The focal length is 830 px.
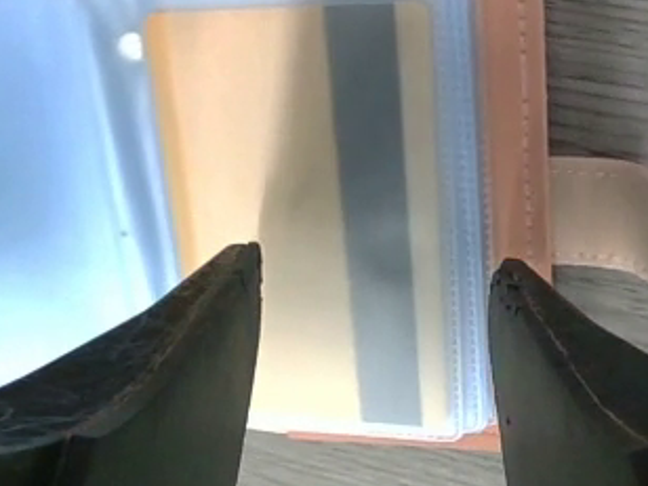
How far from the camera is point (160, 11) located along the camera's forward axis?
0.16m

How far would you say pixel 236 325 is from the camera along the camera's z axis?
13.0 centimetres

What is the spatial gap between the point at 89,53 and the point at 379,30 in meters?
0.06

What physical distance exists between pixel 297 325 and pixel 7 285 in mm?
69

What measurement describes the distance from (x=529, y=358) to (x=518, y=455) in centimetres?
1.7

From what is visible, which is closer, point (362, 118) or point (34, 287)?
point (362, 118)

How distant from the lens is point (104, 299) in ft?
0.61

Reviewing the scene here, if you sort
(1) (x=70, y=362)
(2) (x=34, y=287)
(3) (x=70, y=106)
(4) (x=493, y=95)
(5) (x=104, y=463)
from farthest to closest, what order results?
(2) (x=34, y=287) > (3) (x=70, y=106) > (4) (x=493, y=95) > (1) (x=70, y=362) > (5) (x=104, y=463)

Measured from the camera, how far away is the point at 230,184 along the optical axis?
0.17 m

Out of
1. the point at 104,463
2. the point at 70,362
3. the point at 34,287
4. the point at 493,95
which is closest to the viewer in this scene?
the point at 104,463

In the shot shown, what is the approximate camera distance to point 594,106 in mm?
142

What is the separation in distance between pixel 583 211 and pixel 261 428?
3.43 inches

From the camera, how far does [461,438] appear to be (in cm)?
17.7

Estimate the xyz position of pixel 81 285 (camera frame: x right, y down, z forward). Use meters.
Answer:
(-0.053, 0.009, 0.187)

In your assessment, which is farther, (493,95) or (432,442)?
(432,442)

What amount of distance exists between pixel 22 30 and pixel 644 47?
0.12 metres

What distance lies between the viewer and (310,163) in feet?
0.52

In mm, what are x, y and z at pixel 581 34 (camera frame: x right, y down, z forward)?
(45, -36, 138)

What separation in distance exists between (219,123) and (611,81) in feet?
0.24

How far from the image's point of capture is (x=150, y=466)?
0.09 metres

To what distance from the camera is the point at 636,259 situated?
0.15 metres

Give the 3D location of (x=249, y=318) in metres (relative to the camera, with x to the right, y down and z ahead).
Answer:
(-0.012, 0.012, 0.141)

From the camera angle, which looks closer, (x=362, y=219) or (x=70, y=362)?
(x=70, y=362)
